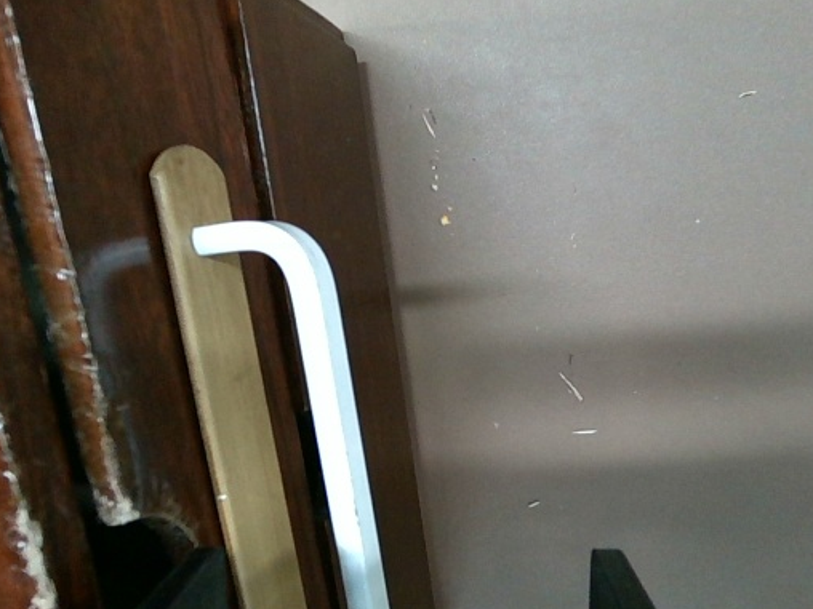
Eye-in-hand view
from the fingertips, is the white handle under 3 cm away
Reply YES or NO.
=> NO.
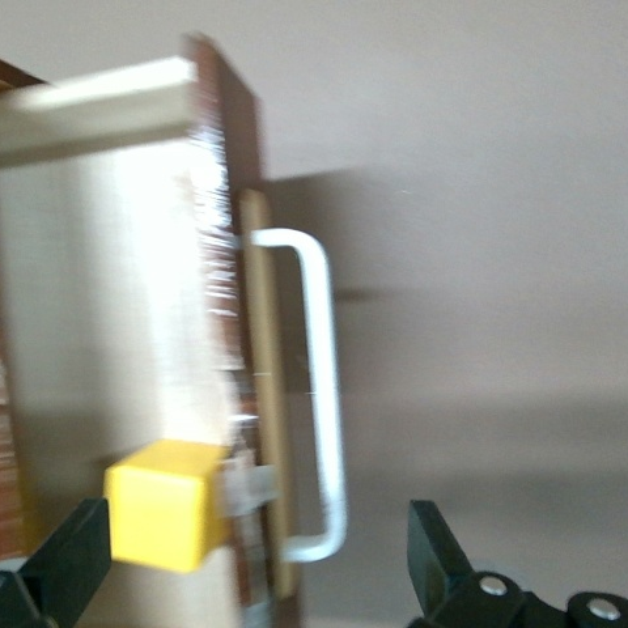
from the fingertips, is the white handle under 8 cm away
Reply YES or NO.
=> NO.
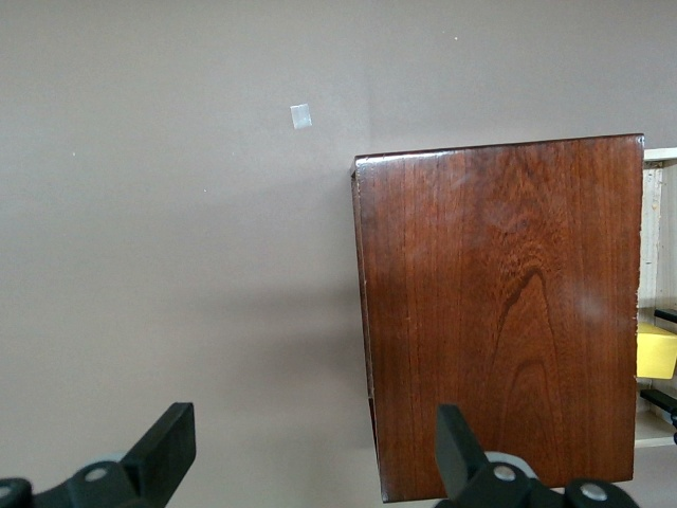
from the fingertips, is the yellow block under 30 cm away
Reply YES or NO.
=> NO.
